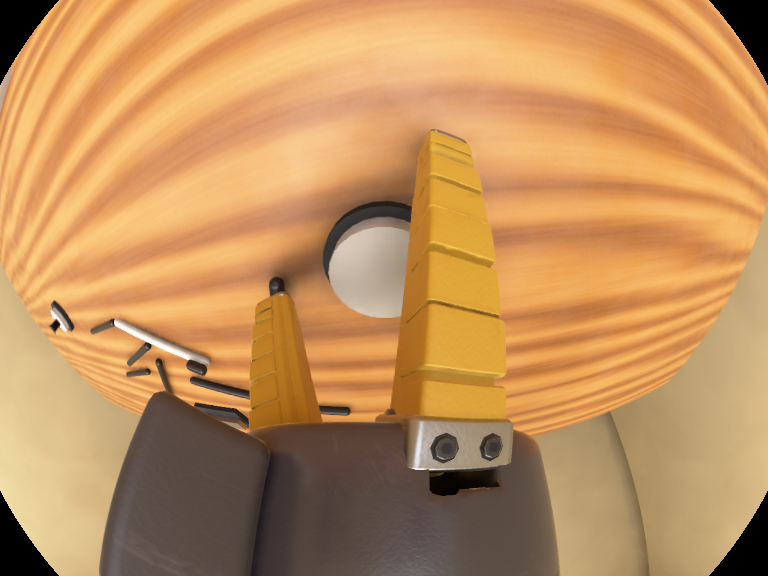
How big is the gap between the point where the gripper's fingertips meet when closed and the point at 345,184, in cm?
5.5

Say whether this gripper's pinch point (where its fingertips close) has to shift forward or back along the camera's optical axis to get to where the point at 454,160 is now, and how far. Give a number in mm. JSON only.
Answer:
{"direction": "back", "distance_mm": 68}

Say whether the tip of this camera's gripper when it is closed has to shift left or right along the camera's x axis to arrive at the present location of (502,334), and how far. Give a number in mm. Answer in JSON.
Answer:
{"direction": "right", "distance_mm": 19}

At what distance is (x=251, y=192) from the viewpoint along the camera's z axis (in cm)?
12.8

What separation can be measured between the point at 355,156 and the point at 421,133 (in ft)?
0.11

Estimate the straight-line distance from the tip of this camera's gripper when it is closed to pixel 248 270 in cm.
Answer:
9.8

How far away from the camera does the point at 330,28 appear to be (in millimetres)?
75

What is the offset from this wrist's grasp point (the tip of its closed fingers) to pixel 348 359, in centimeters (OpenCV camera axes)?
(-3.4, 6.7, 7.8)

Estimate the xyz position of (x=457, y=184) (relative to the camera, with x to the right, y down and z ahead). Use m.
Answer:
(0.021, -0.029, 0.069)

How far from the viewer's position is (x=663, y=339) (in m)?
0.22

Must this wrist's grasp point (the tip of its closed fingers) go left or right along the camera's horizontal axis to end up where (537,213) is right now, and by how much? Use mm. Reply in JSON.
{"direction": "right", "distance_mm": 87}

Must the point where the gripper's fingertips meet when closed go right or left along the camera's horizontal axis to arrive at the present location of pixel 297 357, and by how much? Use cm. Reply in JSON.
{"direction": "left", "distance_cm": 4.0}

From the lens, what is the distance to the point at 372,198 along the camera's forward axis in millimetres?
132

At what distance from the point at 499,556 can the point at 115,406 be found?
73.92 inches

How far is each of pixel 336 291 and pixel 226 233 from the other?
0.08 metres

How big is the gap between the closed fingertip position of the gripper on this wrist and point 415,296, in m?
0.09

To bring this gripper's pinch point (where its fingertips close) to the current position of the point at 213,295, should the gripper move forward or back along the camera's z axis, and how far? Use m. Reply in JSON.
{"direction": "forward", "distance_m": 0.037}

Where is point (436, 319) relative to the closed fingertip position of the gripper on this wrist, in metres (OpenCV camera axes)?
(0.006, 0.011, -0.097)

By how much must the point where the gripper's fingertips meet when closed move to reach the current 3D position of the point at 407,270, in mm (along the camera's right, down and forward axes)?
(3, 0, -66)

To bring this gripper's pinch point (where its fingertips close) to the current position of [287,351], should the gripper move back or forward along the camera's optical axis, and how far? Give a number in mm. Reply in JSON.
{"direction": "back", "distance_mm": 34}
